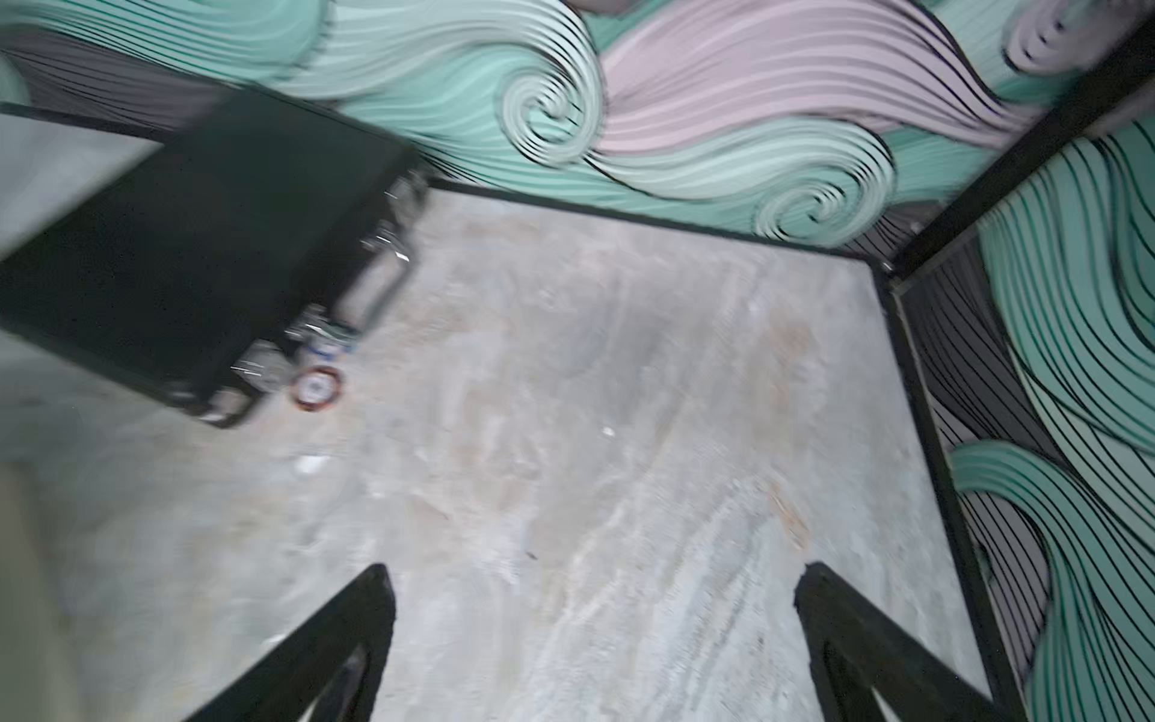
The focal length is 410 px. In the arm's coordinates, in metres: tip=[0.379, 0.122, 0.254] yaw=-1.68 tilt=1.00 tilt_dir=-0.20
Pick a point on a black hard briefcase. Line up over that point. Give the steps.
Black hard briefcase: at (187, 251)
Spot straight below the gripper: (539, 606)
Offset right in the picture ~ -0.305 m
Offset up in the picture ~ 0.228 m
Picture right, in the arm's axes = (cos(yaw), sin(yaw)) = (cos(-1.68), sin(-1.68)) = (-0.109, -0.994)
Picture up, in the arm's axes = (-sin(yaw), cos(yaw)) = (0.994, -0.109)
Move = offset right * picture right + offset up * picture up = -0.305 * (-0.109, -0.994) + 0.228 * (0.994, -0.109) = (0.260, 0.278) m
New position = tip + move = (0.379, 0.122) + (0.260, 0.278) = (0.639, 0.400) m
Distance to move = sqrt(0.260**2 + 0.278**2) = 0.381 m
Lined up before moving (within 0.02 m)? 0.381 >= 0.02, so no
